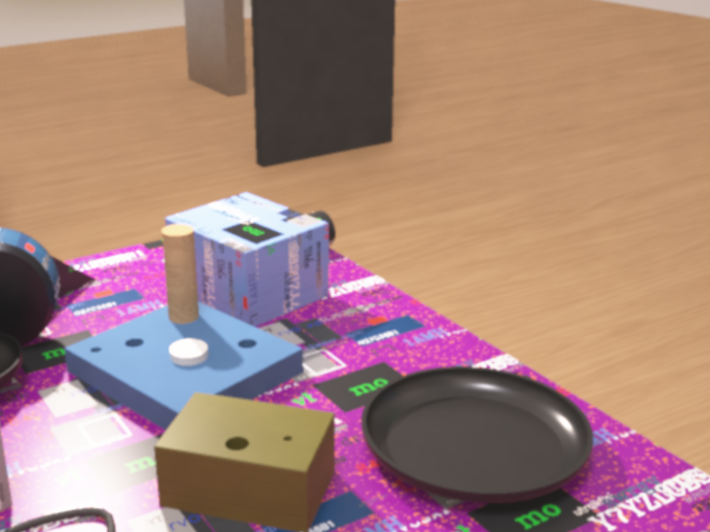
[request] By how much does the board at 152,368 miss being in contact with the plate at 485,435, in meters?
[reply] 0.068m
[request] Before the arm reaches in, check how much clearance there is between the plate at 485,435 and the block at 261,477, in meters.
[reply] 0.019m
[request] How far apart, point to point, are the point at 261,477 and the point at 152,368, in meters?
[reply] 0.157m
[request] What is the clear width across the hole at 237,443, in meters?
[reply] 0.013m
